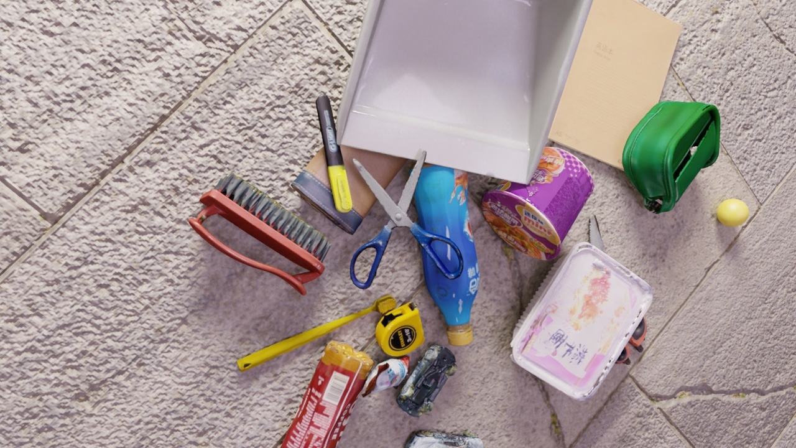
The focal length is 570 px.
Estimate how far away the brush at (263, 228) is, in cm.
58.8
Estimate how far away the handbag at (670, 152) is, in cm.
75.1
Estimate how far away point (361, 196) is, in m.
0.612
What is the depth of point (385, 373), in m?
0.633
